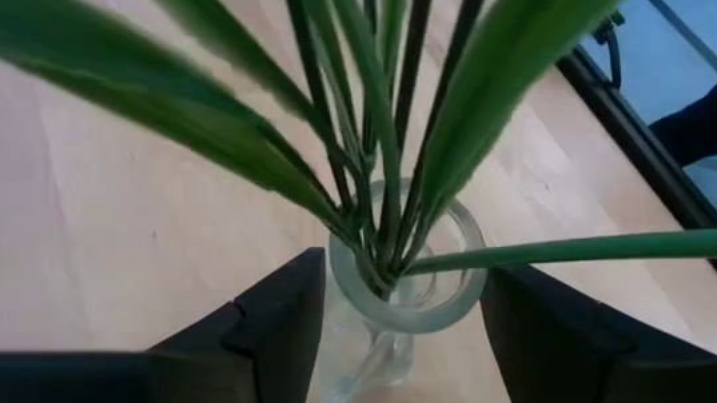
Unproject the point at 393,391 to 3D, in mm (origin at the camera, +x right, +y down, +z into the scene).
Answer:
(18, 97, 221)

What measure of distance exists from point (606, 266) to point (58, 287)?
1.030ft

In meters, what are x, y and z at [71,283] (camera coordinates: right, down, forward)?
(-0.142, 0.041, 0.216)

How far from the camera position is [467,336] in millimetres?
239

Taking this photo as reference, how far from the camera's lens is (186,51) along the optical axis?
0.937ft

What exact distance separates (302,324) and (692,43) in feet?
5.906

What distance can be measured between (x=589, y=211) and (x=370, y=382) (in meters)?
0.188

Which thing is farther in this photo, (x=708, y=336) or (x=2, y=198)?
(x=708, y=336)

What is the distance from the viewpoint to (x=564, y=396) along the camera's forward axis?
0.068 meters

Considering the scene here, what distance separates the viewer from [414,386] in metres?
0.224

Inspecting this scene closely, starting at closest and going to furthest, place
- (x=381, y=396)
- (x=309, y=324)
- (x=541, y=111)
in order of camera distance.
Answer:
(x=309, y=324) < (x=381, y=396) < (x=541, y=111)

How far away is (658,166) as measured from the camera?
287 millimetres

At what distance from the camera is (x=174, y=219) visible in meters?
0.238

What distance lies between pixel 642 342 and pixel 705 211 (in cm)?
28.5

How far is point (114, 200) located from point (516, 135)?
26.1cm

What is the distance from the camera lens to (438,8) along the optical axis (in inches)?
13.73

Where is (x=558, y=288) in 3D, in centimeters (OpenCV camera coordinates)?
(3.7, 1.6, 8.0)

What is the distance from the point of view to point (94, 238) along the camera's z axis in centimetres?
22.7

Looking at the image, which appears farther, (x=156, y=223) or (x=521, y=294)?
(x=156, y=223)

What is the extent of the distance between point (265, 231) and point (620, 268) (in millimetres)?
226

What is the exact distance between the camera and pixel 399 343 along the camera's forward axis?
0.227 meters

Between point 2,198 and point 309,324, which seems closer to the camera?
point 309,324

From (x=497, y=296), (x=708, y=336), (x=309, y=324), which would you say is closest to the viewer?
(x=309, y=324)
